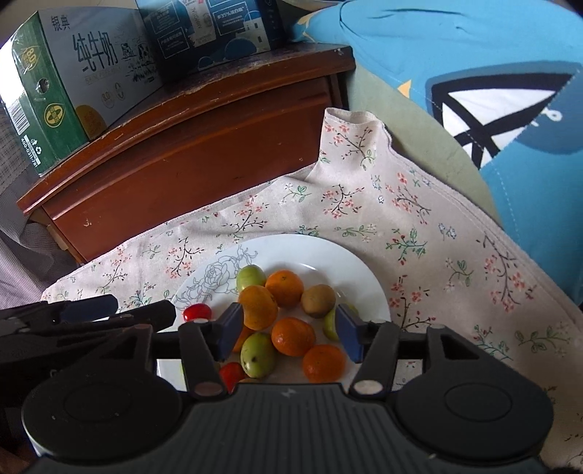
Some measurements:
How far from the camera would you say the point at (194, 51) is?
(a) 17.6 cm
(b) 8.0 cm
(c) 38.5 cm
c
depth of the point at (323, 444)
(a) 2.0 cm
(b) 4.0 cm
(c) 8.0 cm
b
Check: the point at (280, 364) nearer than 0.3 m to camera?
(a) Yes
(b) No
a
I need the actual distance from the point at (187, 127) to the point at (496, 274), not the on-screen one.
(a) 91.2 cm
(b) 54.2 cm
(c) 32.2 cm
c
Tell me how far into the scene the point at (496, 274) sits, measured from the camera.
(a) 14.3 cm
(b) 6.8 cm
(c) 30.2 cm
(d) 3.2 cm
a
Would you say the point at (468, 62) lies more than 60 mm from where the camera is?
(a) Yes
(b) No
a
